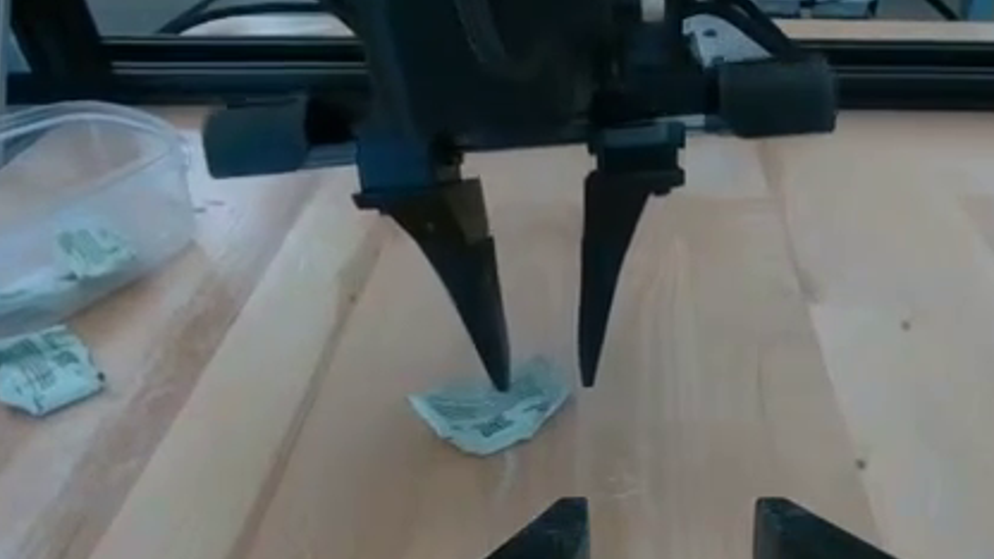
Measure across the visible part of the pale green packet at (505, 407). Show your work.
Physical size ≈ 4.9 cm
Opposite edges: (433, 429), (566, 389)
Size in the image = √((566 - 433)² + (429 - 389)²) = 139 px
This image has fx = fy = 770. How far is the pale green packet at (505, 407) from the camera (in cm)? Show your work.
Distance = focal length · physical size / size in the image = 770 · 4.9 / 139 = 27.1 cm
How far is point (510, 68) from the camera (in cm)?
17.2
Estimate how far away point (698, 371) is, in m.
0.289
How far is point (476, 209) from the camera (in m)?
0.242
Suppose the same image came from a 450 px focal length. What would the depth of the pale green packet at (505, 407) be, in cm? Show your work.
Distance = focal length · physical size / size in the image = 450 · 4.9 / 139 = 15.9 cm
